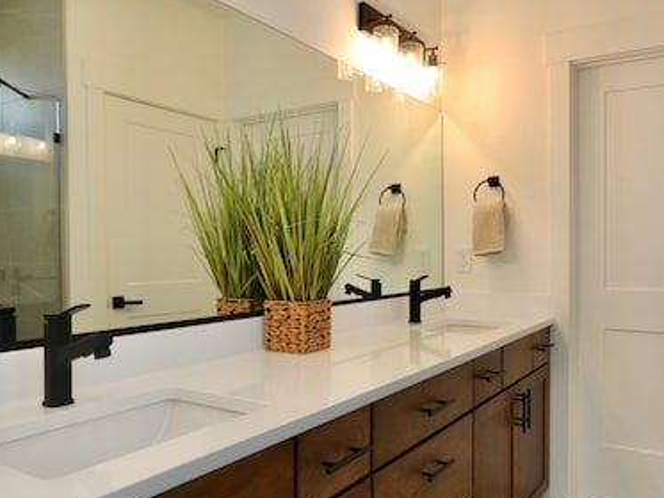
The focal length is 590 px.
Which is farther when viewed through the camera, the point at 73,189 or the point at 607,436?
the point at 607,436

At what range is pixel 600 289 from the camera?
251 cm

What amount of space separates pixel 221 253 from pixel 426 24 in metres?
1.69

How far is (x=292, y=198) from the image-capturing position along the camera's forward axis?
1.72 metres

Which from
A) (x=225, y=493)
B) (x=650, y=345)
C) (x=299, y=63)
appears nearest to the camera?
(x=225, y=493)

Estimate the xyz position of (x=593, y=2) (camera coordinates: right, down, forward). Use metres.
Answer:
(1.13, -1.07, 2.44)

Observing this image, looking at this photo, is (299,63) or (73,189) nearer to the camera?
(73,189)

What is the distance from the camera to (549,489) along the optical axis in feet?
8.32

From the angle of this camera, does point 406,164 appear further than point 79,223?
Yes

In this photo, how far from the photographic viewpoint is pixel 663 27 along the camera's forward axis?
228 centimetres

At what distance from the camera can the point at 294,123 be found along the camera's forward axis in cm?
198

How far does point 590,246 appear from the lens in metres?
2.53

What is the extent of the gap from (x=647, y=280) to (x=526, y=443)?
878mm

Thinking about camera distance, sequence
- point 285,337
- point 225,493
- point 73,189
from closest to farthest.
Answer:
point 225,493, point 73,189, point 285,337

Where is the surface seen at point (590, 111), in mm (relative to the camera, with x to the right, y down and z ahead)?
(1155, -617, 2532)

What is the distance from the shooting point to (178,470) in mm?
847

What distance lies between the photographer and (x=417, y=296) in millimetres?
2358

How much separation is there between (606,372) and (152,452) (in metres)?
2.19

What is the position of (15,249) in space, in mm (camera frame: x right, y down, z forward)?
(-630, 1, 1257)

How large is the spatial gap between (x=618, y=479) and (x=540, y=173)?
1.39 metres

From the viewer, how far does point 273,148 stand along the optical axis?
1.80 m

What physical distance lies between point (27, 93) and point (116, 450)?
2.44 ft

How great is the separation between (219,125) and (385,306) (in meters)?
1.03
